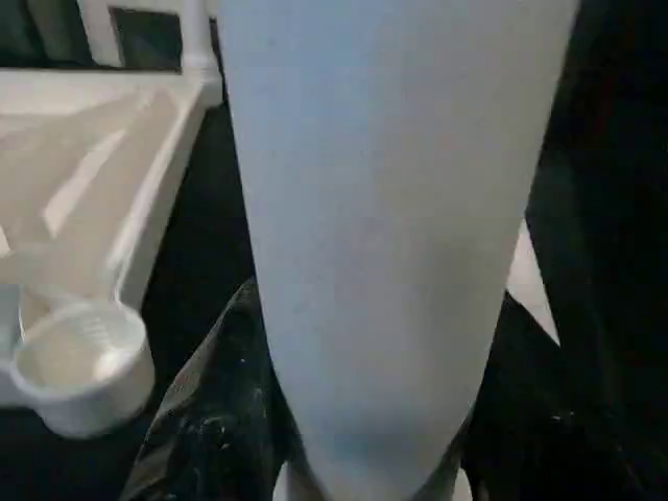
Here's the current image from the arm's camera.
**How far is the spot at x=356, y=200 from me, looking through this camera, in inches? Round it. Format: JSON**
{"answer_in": 2}

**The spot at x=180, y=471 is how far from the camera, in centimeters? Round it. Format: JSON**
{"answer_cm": 5}

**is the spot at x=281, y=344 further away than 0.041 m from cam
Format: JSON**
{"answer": true}

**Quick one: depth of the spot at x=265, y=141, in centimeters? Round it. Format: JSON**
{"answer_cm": 5}

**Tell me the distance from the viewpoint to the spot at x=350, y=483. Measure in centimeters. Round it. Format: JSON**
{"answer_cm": 7}

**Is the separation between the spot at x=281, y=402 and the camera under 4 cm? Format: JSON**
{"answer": false}

